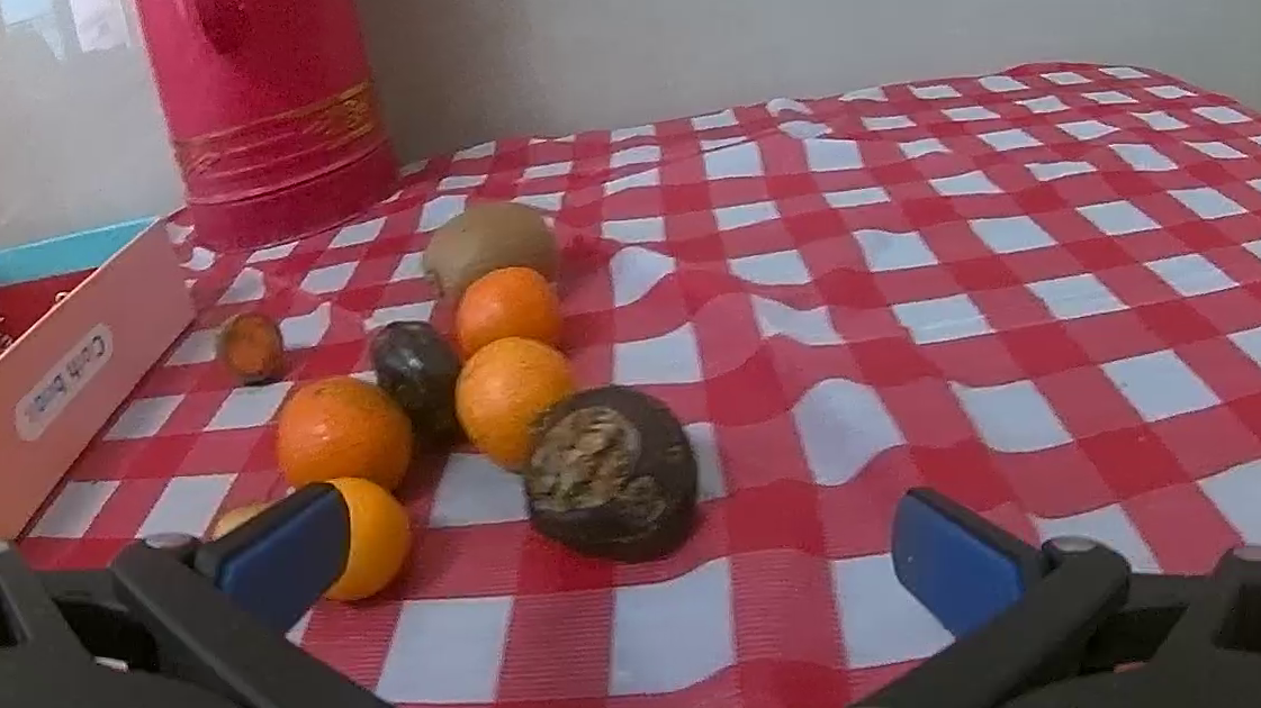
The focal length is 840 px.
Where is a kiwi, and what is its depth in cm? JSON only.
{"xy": [492, 235], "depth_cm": 33.5}
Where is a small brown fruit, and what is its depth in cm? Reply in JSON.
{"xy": [611, 468], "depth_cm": 20.0}
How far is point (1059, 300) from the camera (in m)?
0.28
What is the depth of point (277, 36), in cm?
45.0
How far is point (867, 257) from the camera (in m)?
0.34
